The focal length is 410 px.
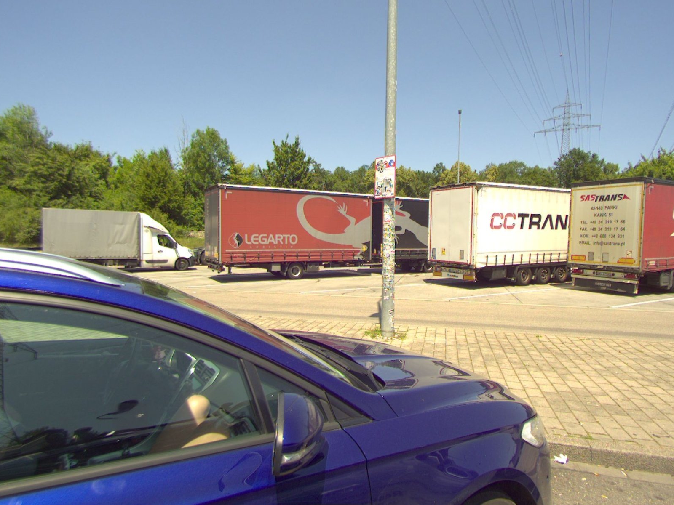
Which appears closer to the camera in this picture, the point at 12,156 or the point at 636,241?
the point at 636,241

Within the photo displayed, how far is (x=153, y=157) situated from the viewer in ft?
124

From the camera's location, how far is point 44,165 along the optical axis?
3600 centimetres

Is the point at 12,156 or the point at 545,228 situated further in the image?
the point at 12,156

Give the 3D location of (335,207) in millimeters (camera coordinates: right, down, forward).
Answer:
(-70, -2119, 20178)

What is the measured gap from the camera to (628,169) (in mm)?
38935

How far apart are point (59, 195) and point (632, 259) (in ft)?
135

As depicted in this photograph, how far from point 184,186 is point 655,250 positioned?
41.8 meters

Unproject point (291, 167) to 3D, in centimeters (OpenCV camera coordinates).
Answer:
(-481, -855, 4338)

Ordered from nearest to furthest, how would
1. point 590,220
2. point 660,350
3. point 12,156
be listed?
point 660,350 < point 590,220 < point 12,156

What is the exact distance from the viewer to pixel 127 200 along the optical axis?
122ft

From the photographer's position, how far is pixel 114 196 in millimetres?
38593

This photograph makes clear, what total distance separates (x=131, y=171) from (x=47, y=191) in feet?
25.0

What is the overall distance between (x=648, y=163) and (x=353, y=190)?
36.3 metres

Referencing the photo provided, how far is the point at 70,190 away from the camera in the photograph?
36458mm

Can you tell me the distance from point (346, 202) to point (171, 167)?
30.9 meters

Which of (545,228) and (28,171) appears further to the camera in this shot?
(28,171)

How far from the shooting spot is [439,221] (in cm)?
1734

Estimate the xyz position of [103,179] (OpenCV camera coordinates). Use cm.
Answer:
(-2651, -802, 4700)

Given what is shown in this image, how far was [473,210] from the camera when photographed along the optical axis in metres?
15.9

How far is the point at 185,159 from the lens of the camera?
41.0 meters

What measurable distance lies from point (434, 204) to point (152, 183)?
92.8 feet

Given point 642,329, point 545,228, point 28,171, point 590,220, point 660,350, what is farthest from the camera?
point 28,171
